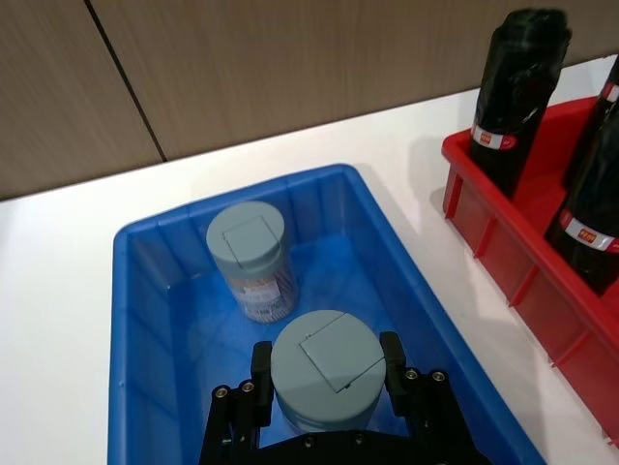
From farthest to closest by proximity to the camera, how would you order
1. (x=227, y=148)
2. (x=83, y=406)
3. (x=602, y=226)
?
(x=227, y=148) > (x=83, y=406) > (x=602, y=226)

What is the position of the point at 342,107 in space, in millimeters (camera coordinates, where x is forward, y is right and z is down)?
(446, 37, -142)

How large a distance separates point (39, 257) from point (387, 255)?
12.70 inches

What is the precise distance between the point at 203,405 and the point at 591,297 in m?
0.235

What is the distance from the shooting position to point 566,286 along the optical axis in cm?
20.4

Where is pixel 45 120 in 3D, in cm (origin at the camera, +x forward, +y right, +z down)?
(36.8, -25.9, -10.5)

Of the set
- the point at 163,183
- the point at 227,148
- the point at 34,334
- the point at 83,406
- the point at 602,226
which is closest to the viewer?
the point at 602,226

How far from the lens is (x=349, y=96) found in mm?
438

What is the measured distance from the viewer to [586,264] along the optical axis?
8.17 inches

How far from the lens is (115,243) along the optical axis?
0.832 ft

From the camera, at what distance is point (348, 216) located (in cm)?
30.2

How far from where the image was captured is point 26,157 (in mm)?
389

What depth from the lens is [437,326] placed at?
0.638ft

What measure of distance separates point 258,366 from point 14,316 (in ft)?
0.875

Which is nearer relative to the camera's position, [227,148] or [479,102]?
[479,102]

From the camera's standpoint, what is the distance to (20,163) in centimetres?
39.1

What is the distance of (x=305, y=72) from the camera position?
403 mm

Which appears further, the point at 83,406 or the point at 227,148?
the point at 227,148

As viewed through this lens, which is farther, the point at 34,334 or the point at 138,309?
the point at 34,334

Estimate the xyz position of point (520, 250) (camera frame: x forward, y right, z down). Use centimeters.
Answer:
(24.5, 13.6, 1.4)

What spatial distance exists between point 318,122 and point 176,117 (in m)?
0.160

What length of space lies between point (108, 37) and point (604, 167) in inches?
14.89

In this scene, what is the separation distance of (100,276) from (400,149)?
1.041ft
